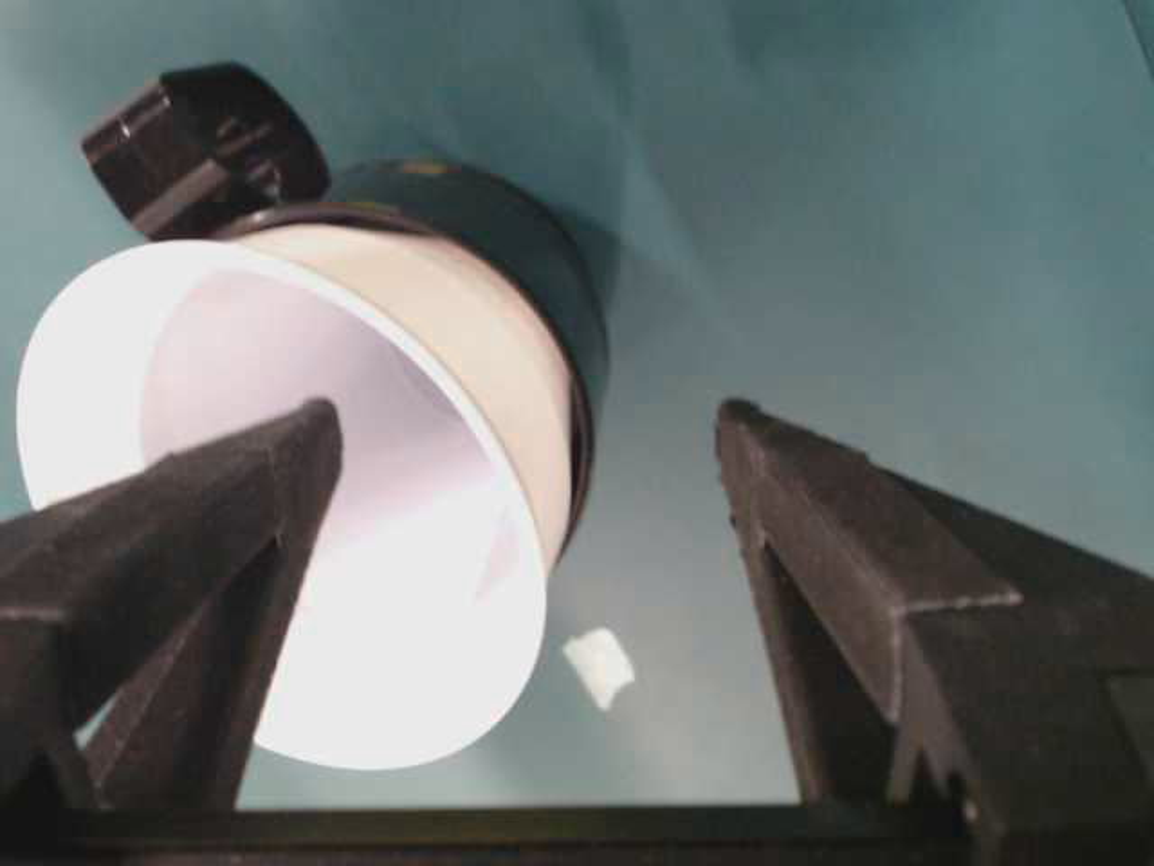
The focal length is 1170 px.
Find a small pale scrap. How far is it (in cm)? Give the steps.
Position in the image: (595, 654)
Edges: (582, 679), (624, 652)
Apparent span = sqrt((624 - 582)^2 + (679 - 652)^2) = 50 px
Physical span ≈ 1.2 cm
Distance from the camera = focal length * physical span / apparent span = 1170 * 1.2 / 50 = 28.1 cm
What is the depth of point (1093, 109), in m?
0.215
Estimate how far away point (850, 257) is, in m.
0.229
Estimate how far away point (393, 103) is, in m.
0.226
